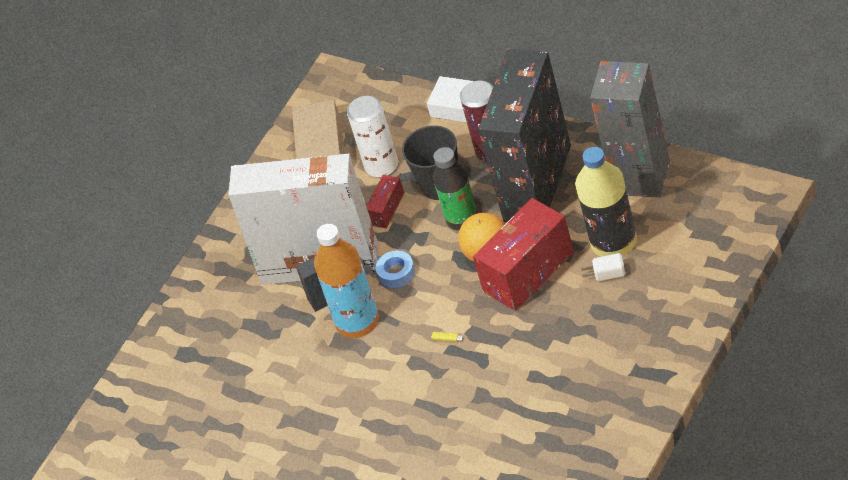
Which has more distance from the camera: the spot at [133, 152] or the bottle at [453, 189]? The spot at [133, 152]
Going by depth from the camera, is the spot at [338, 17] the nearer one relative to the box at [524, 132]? No
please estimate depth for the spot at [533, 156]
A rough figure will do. About 5.0 meters
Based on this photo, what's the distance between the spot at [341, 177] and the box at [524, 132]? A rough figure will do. About 0.3 meters
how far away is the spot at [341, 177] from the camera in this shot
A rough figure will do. About 4.9 meters
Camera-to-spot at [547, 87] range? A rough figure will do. About 5.0 meters
